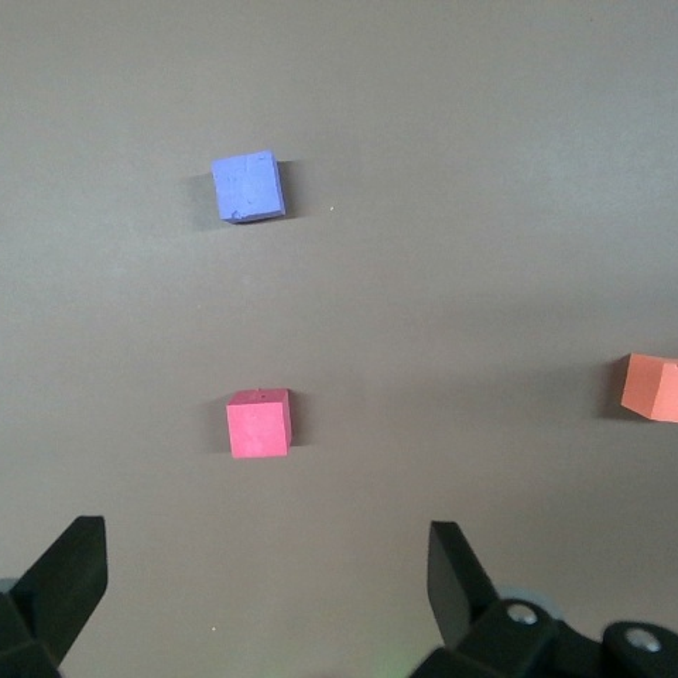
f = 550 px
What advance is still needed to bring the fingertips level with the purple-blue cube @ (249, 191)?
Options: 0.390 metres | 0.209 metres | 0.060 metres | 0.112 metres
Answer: 0.390 metres
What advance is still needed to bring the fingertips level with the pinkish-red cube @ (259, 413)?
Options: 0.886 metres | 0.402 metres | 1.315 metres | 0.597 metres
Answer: 0.402 metres
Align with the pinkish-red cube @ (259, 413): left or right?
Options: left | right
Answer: left
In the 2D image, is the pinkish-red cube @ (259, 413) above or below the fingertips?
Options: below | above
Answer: above
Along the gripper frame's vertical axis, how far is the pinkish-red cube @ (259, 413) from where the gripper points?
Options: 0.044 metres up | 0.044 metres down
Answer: 0.044 metres down
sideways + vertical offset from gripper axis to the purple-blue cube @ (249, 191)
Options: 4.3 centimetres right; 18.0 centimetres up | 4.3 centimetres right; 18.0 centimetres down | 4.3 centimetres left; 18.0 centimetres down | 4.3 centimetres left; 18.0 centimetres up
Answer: 4.3 centimetres left; 18.0 centimetres up
